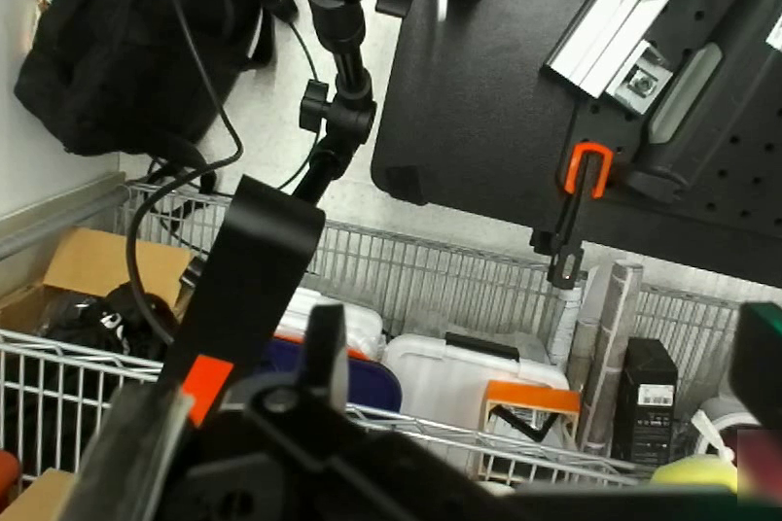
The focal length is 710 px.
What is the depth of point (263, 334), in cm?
26.4
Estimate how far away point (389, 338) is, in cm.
117.9
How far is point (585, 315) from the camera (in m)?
1.251
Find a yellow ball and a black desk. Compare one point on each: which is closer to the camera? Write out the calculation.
Yellow ball: at (693, 469), depth: about 61.7 cm
Black desk: at (465, 130), depth: about 54.7 cm
Depths: 54.7 < 61.7
Closer: black desk
